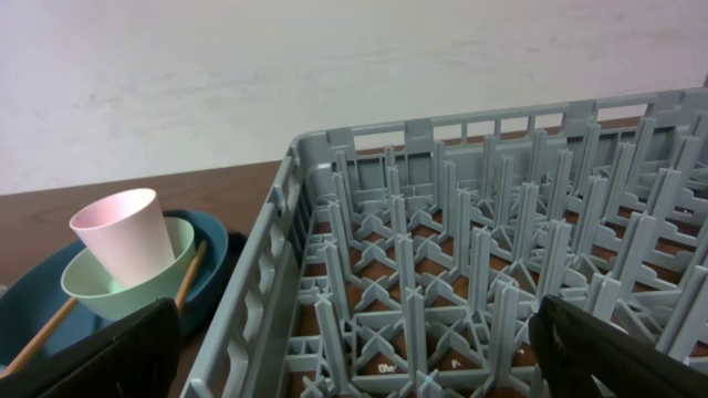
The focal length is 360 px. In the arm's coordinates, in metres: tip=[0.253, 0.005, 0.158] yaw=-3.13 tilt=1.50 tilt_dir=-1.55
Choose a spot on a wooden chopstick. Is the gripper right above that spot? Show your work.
Wooden chopstick: at (35, 344)
Going straight down, the gripper lands: below the picture
Error right in the picture ~ -0.254 m
Error up in the picture ~ 0.110 m
Picture right, in the arm's axes = (cos(yaw), sin(yaw)) = (cos(-3.13), sin(-3.13)) = (-1.000, -0.012)
Picture up, in the arm's axes = (-sin(yaw), cos(yaw)) = (0.012, -1.000)
Move = error right * picture right + error up * picture up = -0.254 * (-1.000, -0.012) + 0.110 * (0.012, -1.000) = (0.255, -0.107) m
Target = tip + move = (0.253, 0.005) + (0.255, -0.107) = (0.508, -0.102) m
Distance to move = sqrt(0.255**2 + (-0.107)**2) = 0.277 m
Lined up (within 0.02 m)? 0.277 >= 0.02, so no
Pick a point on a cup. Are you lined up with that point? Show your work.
Cup: at (118, 226)
Going straight down, the gripper lands: below the picture
Error right in the picture ~ -0.217 m
Error up in the picture ~ 0.194 m
Picture right, in the arm's axes = (cos(yaw), sin(yaw)) = (cos(-3.13), sin(-3.13)) = (-1.000, -0.012)
Picture up, in the arm's axes = (-sin(yaw), cos(yaw)) = (0.012, -1.000)
Move = error right * picture right + error up * picture up = -0.217 * (-1.000, -0.012) + 0.194 * (0.012, -1.000) = (0.219, -0.191) m
Target = tip + move = (0.253, 0.005) + (0.219, -0.191) = (0.472, -0.186) m
Distance to move = sqrt(0.219**2 + (-0.191)**2) = 0.291 m
Lined up (within 0.02 m)? 0.291 >= 0.02, so no
